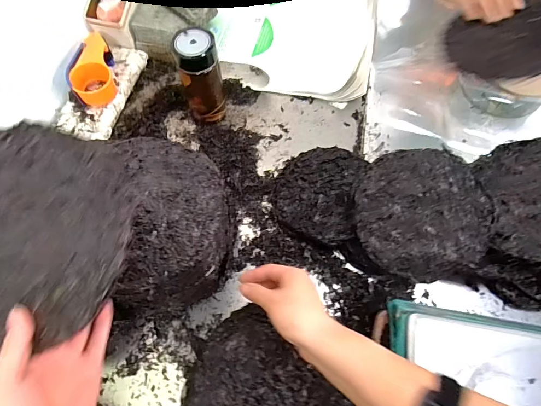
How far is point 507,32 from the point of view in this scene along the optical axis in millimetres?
565

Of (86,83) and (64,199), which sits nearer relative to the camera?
(64,199)

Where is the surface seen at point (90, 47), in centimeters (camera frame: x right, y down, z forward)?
(-36.7, -31.6, 68.2)

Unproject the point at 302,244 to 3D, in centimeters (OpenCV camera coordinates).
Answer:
(5.8, 7.6, 60.8)

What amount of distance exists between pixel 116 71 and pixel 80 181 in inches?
21.68

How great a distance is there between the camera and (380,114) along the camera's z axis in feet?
2.33

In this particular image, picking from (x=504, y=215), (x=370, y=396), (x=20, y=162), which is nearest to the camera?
(x=370, y=396)

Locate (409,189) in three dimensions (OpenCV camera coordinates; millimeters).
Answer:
(221, -22, 533)

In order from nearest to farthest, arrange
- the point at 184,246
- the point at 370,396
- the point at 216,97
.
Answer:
the point at 370,396 < the point at 184,246 < the point at 216,97

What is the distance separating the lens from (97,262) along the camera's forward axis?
0.881 ft

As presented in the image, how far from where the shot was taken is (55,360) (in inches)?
10.97

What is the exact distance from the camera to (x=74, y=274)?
270mm

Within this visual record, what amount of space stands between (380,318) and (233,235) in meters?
0.27

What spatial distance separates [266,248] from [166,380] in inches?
10.25

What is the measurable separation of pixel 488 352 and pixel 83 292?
16.54 inches

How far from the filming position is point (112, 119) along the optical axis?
693mm

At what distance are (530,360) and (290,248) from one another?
0.35m

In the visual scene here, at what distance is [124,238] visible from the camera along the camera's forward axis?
27.0cm

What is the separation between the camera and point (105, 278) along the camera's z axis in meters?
0.27

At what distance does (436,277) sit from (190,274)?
367 mm

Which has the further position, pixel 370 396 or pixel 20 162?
pixel 20 162

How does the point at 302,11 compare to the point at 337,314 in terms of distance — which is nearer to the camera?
the point at 337,314

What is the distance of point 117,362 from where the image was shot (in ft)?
1.73
